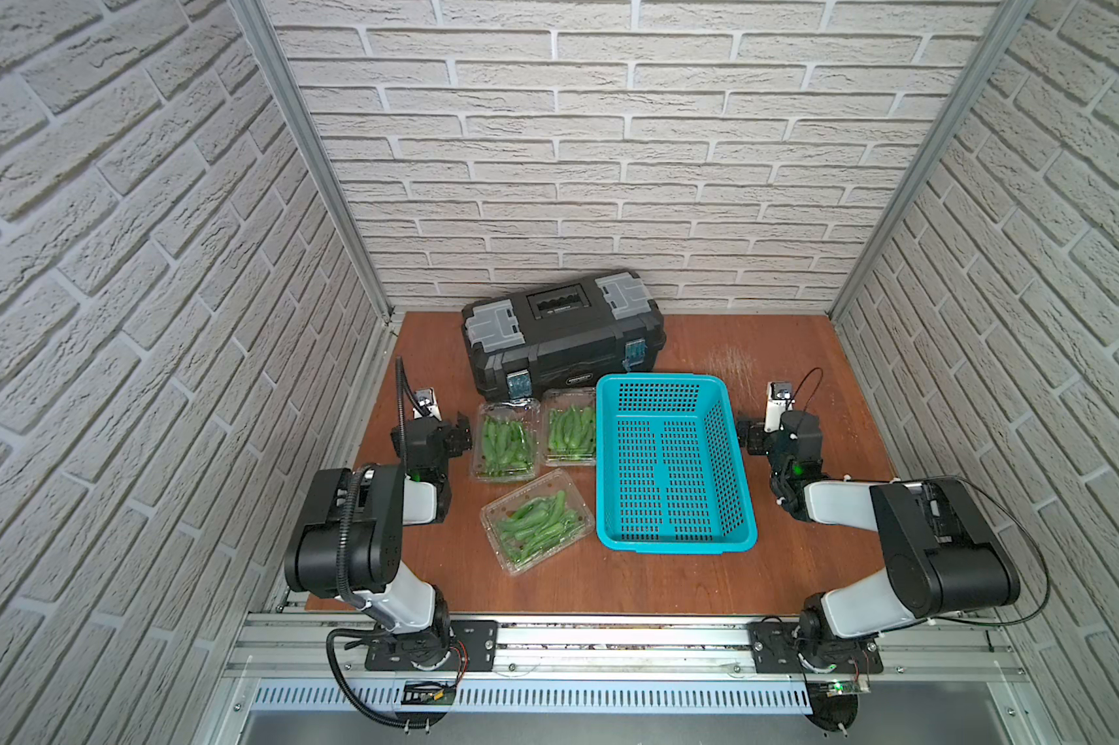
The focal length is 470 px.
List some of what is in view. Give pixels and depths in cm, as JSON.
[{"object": "teal plastic basket", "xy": [670, 471], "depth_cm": 94.9}, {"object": "black plastic toolbox", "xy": [568, 335], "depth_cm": 95.6}, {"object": "aluminium front rail", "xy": [325, 652], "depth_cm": 69.1}]
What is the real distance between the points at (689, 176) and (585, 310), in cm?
35.1
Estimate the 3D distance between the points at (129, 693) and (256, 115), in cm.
84.0
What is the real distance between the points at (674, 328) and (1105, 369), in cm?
75.1
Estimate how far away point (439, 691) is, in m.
0.72
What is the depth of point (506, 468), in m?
0.92
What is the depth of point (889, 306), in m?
1.06
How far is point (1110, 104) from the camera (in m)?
0.61
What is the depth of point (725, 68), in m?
0.82
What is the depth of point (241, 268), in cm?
74.7
